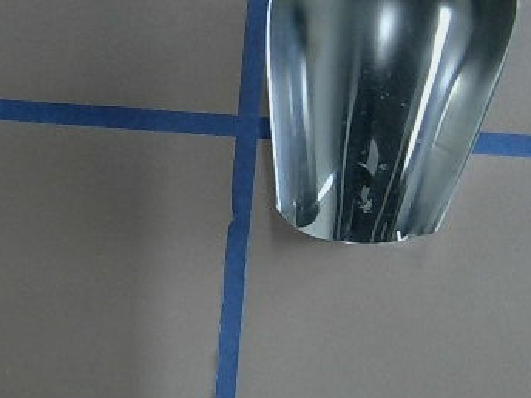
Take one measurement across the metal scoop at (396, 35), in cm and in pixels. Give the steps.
Real span ~ 9.6 cm
Endpoints: (266, 35), (511, 35)
Span in the image = 511 - 266 = 245 px
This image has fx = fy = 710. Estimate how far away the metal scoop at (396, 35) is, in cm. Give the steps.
Distance = focal length * real span / span in the image = 710 * 9.6 / 245 = 27.8 cm
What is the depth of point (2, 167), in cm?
34.1
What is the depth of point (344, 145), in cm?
30.5
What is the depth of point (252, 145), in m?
0.33
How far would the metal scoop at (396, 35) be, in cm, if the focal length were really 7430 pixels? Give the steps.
Distance = focal length * real span / span in the image = 7430 * 9.6 / 245 = 291.1 cm
